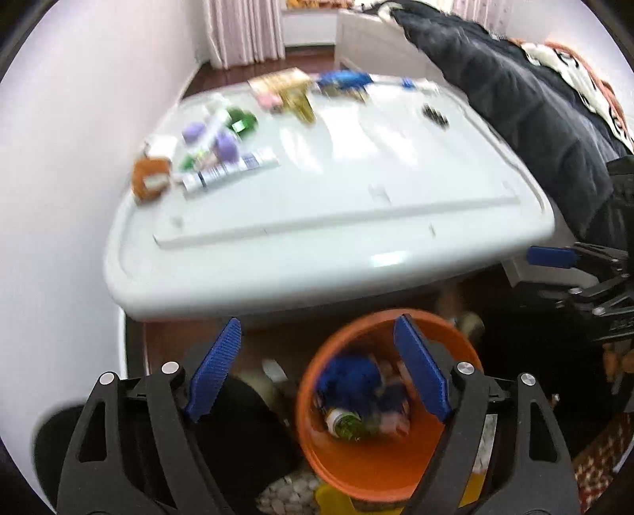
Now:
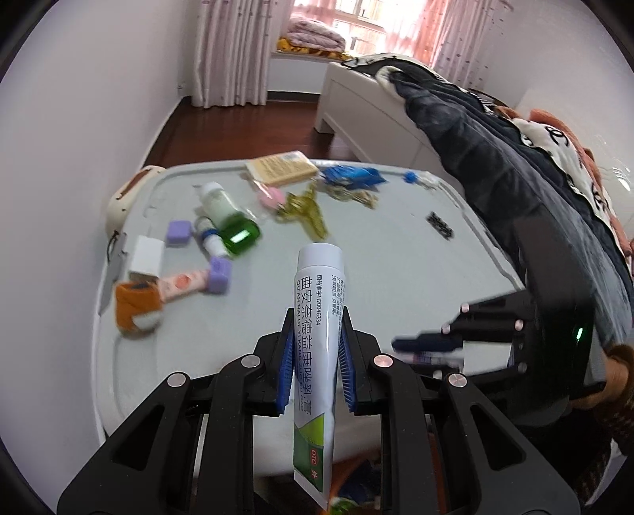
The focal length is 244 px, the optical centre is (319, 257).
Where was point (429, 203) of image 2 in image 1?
[425, 101]
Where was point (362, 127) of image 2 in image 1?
[375, 62]
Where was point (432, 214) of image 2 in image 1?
[426, 107]
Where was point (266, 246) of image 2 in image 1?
[263, 132]
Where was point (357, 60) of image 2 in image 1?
[363, 5]
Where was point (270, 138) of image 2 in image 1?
hidden
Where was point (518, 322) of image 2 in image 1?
moved
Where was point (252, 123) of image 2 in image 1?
hidden
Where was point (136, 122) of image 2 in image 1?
[157, 86]
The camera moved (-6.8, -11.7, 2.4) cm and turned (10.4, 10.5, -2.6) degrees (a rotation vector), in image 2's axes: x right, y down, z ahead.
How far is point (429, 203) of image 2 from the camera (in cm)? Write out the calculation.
Match in image 1: (425, 101)
Lens distortion: too large to triangulate
Depth by eye ≈ 43.9 cm
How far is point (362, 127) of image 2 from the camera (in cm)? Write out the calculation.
Match in image 1: (375, 62)
Lens distortion: too large to triangulate
Depth by eye ≈ 93.0 cm
